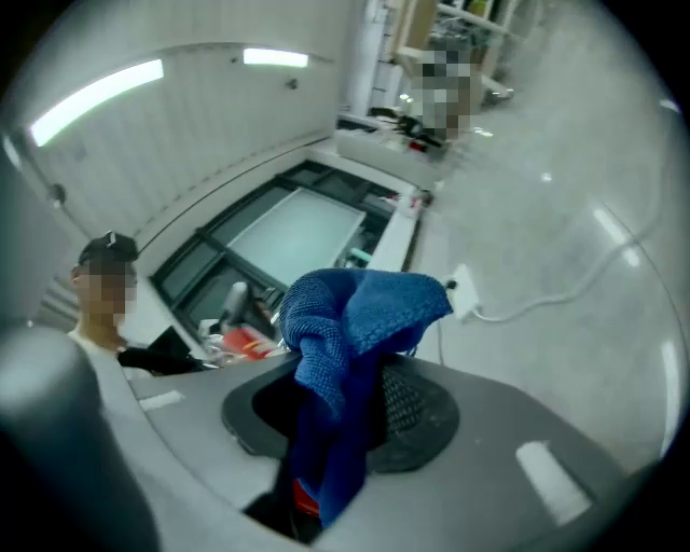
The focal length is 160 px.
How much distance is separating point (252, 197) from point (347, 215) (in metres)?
1.494

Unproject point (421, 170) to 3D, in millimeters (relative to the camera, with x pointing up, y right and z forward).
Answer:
(1541, 1190, 2143)

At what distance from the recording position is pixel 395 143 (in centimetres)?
238.9

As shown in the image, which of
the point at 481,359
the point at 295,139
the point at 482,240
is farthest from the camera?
the point at 295,139

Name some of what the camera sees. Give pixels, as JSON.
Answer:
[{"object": "blue cloth", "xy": [355, 307]}]

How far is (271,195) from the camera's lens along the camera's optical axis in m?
2.358

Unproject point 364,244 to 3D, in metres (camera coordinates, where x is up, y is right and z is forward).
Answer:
(0.349, 0.277, 2.050)

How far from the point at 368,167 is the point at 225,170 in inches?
87.21

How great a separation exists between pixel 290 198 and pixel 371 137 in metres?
1.761

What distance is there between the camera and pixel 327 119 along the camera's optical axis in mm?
2906

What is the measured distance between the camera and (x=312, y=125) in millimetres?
2734

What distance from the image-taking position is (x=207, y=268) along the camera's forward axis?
1.438 metres

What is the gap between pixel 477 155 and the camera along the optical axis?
0.799 meters

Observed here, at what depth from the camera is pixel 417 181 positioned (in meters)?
2.291

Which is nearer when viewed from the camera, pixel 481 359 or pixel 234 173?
pixel 481 359

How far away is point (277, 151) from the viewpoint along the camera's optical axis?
234.1 cm

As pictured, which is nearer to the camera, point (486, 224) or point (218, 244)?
point (486, 224)

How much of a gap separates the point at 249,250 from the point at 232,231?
50.5 centimetres
